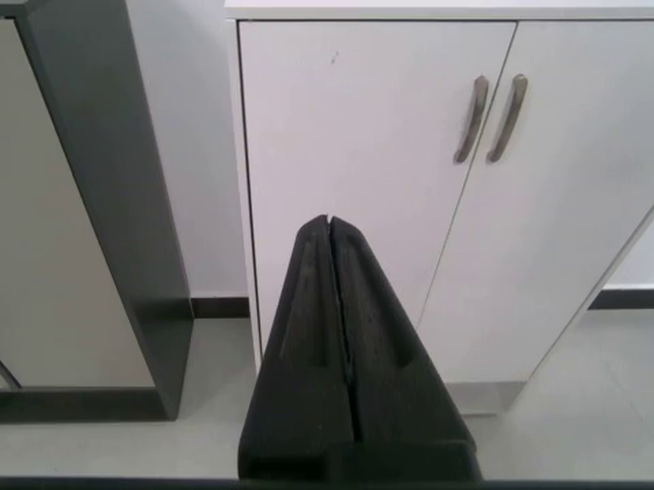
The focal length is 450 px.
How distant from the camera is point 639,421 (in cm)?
108.8

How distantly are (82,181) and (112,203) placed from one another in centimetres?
9.1

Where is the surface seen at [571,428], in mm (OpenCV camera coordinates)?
(557, 421, 1058)

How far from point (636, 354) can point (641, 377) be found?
6.7 centimetres

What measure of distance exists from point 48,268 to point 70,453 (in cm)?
51.1

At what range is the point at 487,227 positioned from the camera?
0.647 metres

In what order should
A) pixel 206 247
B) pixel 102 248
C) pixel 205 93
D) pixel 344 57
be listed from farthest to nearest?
1. pixel 206 247
2. pixel 205 93
3. pixel 102 248
4. pixel 344 57

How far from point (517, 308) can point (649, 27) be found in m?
0.451

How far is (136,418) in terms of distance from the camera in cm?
93.5

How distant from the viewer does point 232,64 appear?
1.464 feet

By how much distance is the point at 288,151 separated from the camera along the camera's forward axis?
53.5cm

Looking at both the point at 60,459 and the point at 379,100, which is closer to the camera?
the point at 379,100

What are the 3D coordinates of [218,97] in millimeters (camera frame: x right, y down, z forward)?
(-193, -260, 776)

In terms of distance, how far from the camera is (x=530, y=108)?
0.523m

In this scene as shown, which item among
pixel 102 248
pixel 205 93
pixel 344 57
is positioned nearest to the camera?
pixel 344 57

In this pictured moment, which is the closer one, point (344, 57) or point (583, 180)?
point (344, 57)

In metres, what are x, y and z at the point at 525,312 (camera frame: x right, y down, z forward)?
(0.341, 0.117, 0.799)

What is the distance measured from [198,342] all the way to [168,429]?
22.1 cm

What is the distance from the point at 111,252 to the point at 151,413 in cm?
48.6

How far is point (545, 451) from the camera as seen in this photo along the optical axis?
3.327ft

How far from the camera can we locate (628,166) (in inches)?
23.56

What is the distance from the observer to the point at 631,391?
1.136 metres
